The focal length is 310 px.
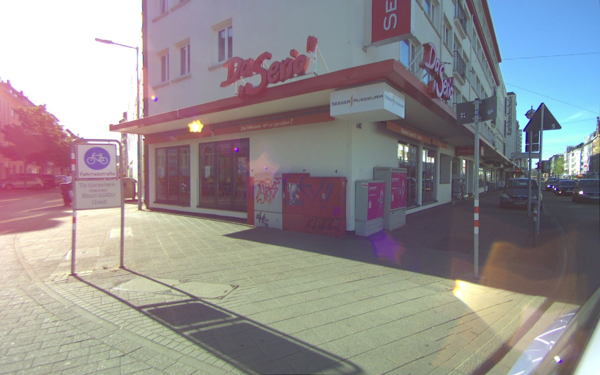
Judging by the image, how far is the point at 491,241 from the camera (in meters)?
7.18

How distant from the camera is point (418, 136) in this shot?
1091cm

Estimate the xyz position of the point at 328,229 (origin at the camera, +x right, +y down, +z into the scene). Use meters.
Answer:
(0.84, 1.13, 7.93)

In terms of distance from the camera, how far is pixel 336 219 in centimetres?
778

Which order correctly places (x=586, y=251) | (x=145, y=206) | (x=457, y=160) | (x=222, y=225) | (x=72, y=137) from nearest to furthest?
(x=586, y=251) < (x=222, y=225) < (x=145, y=206) < (x=457, y=160) < (x=72, y=137)

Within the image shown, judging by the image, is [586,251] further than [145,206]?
No

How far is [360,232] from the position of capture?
794cm

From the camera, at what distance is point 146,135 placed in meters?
13.6

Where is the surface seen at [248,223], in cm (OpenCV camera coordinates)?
(-149, 119, 966)

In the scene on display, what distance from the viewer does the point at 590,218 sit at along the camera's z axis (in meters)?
11.7

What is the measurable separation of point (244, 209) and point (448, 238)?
606cm

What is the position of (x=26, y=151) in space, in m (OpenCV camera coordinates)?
(-27.31, -3.16, 31.44)

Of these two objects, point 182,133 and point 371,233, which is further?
point 182,133

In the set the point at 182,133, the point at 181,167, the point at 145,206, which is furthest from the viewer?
the point at 145,206

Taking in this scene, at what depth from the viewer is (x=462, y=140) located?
16.7 meters

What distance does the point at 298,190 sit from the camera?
8.47m

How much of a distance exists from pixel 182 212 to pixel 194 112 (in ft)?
15.5

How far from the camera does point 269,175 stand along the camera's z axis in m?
9.13

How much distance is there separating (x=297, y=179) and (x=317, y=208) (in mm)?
1006

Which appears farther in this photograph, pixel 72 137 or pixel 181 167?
pixel 72 137

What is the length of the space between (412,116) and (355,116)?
3465 millimetres

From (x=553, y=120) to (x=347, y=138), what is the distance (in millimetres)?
5666

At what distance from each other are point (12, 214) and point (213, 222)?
10253 millimetres
